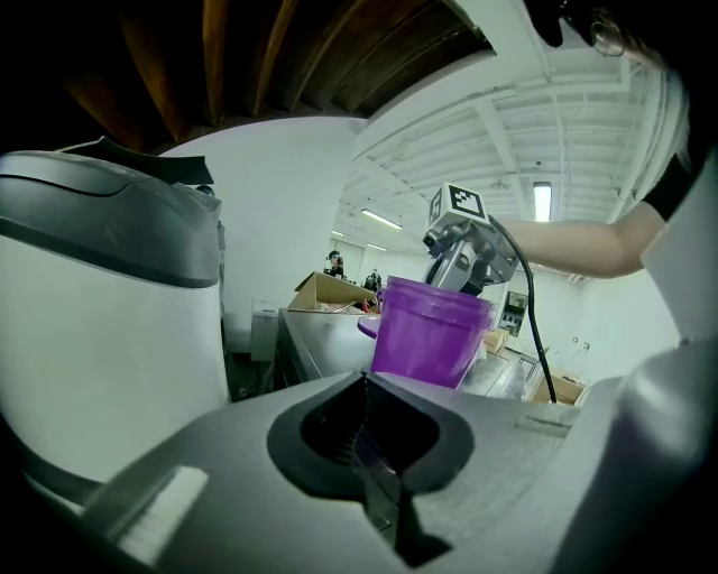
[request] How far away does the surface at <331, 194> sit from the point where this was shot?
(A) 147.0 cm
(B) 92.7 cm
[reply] A
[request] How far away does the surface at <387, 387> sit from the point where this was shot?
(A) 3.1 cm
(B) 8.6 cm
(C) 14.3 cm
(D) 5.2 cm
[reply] B
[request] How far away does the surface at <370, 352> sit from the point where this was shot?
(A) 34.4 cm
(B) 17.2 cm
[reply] A
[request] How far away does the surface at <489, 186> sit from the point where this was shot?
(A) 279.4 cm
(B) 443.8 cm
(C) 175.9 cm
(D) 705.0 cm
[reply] C
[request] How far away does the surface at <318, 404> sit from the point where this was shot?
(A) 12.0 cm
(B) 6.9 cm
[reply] B
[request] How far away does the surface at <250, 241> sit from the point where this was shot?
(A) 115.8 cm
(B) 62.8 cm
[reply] A
